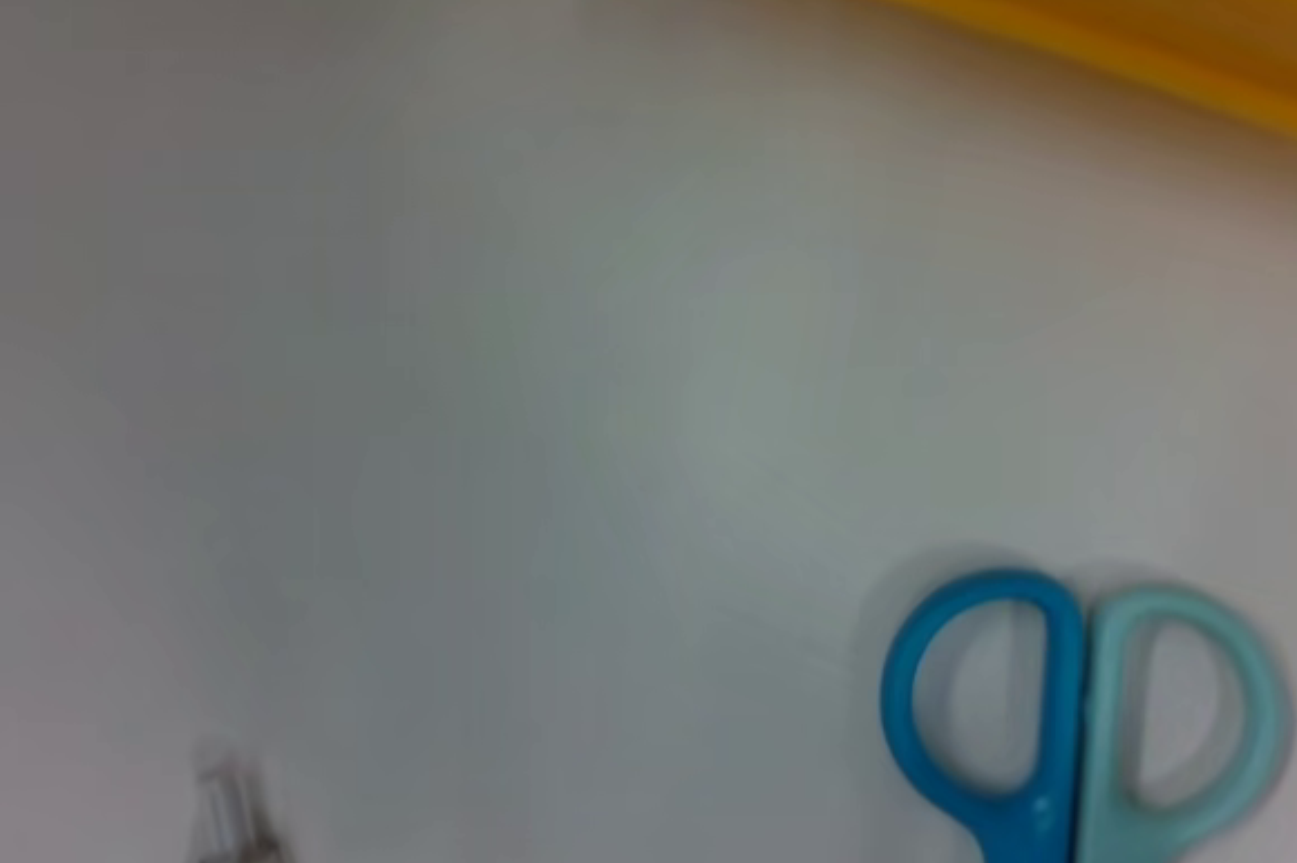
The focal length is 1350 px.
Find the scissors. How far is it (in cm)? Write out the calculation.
Pixel: (1070, 823)
Edge pixels: (893, 752), (1284, 752)
Size in pixels = 1284 - 893 = 391 px
Actual size ≈ 5.3 cm
Depth = focal length * actual size / size in pixels = 1350 * 5.3 / 391 = 18.3 cm
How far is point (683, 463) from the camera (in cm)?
19.3
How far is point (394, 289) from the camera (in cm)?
19.6
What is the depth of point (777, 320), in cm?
19.3
